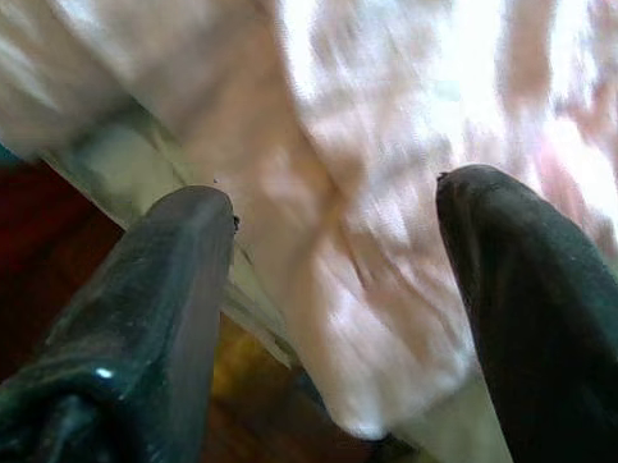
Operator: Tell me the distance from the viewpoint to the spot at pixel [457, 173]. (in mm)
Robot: roughly 103 mm
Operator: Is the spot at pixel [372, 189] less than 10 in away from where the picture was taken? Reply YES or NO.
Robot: YES
